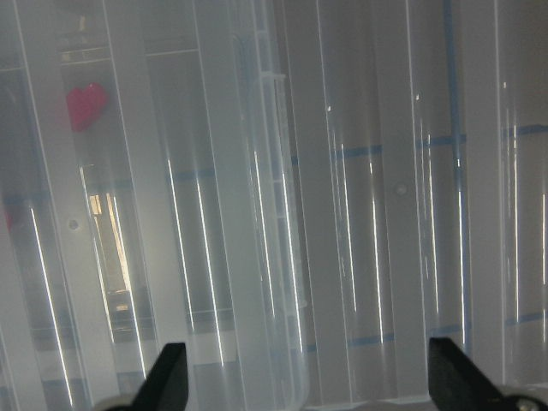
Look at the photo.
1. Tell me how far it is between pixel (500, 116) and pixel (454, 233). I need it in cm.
15cm
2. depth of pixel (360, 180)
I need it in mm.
477mm
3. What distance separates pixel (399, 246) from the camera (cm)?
49cm
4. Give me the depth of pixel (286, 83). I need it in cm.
46cm
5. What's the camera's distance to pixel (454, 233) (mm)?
490mm
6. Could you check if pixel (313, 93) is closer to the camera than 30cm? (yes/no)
no
